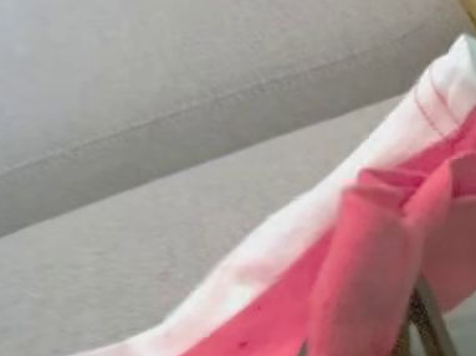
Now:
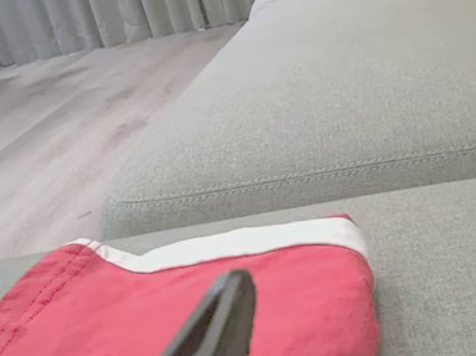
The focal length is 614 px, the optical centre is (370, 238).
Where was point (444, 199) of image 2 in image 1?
[223, 197]
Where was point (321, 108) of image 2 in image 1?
[75, 51]
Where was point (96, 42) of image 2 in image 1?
out of view
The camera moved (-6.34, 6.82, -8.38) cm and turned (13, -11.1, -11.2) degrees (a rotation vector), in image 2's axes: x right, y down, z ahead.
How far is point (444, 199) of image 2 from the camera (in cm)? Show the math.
In image 1: (223, 197)
Lens distortion: small
Without the rotation = (223, 197) rotated by (-13, 11.1, 11.2) degrees = (341, 320)
Disparity in y = 320 - 199 = 121 px
Pixels from centre = 320 - 238 = 82 px
Depth = (focal length · move down - pixels from centre · move ahead) / disparity = (614 · 6.82 - 82 · (-8.38)) / 121 = (4187.48 - (-687.16)) / 121 = 4874.64 / 121 = 40.3 cm
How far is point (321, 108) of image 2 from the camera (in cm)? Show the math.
In image 1: (75, 51)
Lens distortion: small
Without the rotation = (75, 51) rotated by (-13, 11.1, 11.2) degrees = (244, 166)
Disparity in x = 244 - 321 = -77 px
Pixels from centre = 244 - 370 = -126 px
Depth = (focal length · move right - pixels from centre · move ahead) / disparity = (614 · (-6.34) - (-126) · (-8.38)) / (-77) = (-3892.76 - 1055.88) / (-77) = -4948.64 / (-77) = 64.3 cm
